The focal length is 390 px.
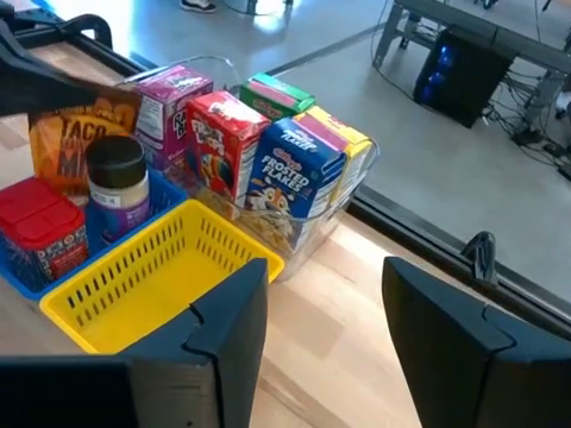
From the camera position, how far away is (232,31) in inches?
115.50

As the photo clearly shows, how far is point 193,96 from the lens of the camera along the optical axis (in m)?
0.378

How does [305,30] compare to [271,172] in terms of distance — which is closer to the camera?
[271,172]

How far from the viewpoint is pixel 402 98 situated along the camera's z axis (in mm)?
2714

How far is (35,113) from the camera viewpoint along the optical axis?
0.977ft

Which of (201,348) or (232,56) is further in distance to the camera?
(232,56)

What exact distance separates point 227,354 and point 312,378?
293 mm

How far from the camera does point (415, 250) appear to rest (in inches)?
17.91

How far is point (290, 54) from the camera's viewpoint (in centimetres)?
285.5

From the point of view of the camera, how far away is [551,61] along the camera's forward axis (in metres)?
2.290

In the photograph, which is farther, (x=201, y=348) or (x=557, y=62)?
(x=557, y=62)

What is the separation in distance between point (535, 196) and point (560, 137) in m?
0.880

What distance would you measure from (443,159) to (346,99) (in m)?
0.740

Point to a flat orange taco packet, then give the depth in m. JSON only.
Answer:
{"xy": [67, 140], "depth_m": 0.315}

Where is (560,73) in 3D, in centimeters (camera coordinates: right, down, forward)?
(173.2, -88.6, 235.5)

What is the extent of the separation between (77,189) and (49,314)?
11.5cm

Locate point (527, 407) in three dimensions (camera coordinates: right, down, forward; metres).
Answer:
(0.032, 0.026, 0.051)

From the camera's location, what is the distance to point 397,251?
455 millimetres
